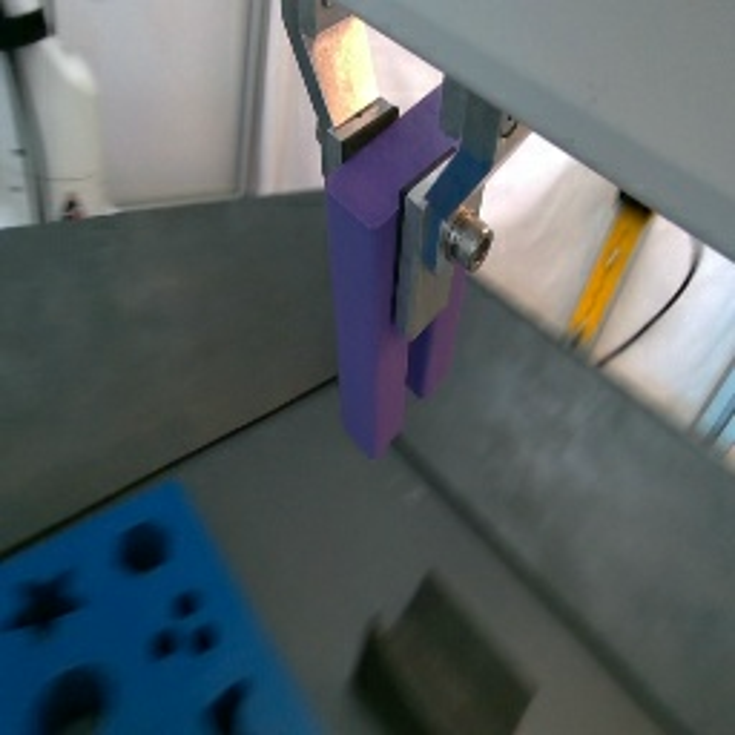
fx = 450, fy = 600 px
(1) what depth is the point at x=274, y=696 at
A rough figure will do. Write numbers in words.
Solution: Thirty-two centimetres.
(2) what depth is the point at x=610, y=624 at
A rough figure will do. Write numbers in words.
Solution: Forty-seven centimetres.
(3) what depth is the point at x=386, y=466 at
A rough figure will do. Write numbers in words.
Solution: Fifty-seven centimetres.
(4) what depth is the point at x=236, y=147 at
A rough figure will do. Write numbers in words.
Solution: One hundred three centimetres.
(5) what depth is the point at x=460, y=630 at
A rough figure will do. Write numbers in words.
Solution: Forty-two centimetres.
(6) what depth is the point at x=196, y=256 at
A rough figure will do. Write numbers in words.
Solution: Fifty-two centimetres.
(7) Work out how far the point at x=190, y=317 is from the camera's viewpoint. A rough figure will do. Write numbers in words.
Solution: Fifty-one centimetres.
